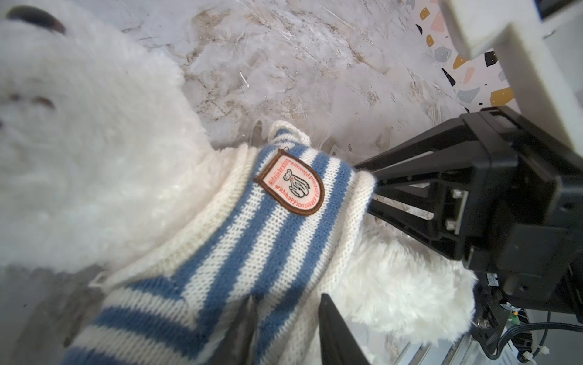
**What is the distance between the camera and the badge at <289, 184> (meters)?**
0.111

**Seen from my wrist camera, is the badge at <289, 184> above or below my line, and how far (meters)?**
0.041 up

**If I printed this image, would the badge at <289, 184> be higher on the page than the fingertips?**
yes

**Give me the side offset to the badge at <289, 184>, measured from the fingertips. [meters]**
0.002 right

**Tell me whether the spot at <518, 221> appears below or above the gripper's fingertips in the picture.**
above

